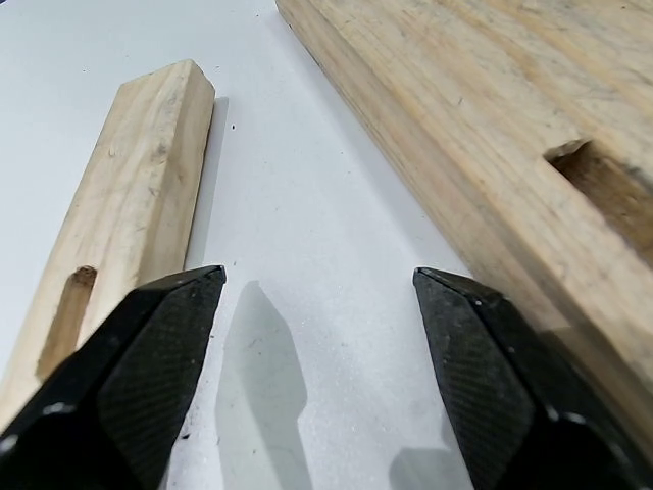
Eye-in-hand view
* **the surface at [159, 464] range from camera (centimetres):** 6.5
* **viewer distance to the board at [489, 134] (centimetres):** 8.1
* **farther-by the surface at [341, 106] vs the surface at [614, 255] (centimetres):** 8.2
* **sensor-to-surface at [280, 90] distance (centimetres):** 15.6
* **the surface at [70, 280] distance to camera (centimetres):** 9.8
